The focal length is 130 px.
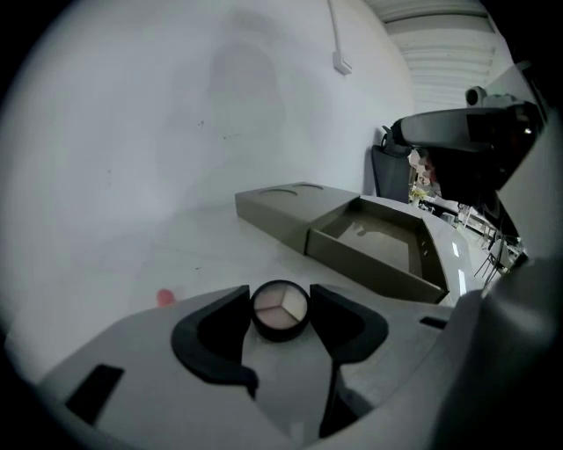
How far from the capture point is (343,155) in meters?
0.54

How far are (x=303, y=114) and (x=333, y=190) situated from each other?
11.24 inches

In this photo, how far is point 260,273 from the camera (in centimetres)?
14.5

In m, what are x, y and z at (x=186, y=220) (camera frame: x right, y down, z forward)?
(-0.211, -0.009, 0.252)

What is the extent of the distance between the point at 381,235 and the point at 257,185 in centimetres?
33.3

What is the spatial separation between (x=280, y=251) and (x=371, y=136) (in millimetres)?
909

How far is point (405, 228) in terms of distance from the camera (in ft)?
0.79

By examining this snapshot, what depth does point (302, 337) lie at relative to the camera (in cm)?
9.6

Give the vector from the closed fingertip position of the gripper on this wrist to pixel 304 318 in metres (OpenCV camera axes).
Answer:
(0.007, 0.010, -0.033)

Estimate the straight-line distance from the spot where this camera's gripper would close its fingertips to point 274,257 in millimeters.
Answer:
63

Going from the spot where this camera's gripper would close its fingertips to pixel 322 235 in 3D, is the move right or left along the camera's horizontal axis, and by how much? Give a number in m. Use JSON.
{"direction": "right", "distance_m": 0.038}

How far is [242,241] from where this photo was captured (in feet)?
0.65

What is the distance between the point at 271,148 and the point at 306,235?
0.31 meters

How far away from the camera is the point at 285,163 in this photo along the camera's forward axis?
395mm

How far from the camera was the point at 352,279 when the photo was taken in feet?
0.45

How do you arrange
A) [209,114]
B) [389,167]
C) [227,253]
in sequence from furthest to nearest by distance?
1. [389,167]
2. [209,114]
3. [227,253]

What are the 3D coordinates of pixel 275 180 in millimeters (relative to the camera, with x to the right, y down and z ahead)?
(-21, -135, 398)

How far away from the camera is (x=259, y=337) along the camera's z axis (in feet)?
0.30

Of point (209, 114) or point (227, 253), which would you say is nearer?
point (227, 253)

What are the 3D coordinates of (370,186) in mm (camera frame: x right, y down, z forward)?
(615, -261, 806)

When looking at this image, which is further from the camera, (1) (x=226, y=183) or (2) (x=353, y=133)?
(2) (x=353, y=133)

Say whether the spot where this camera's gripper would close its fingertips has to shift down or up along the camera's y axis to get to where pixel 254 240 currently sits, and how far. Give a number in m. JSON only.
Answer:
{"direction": "up", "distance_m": 0.028}

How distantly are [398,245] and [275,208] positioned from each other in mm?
229

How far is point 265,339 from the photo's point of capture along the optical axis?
84 millimetres

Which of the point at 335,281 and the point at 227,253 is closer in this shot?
the point at 335,281

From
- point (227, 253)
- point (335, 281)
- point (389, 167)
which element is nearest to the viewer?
point (335, 281)

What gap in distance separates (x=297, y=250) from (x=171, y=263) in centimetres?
17.5
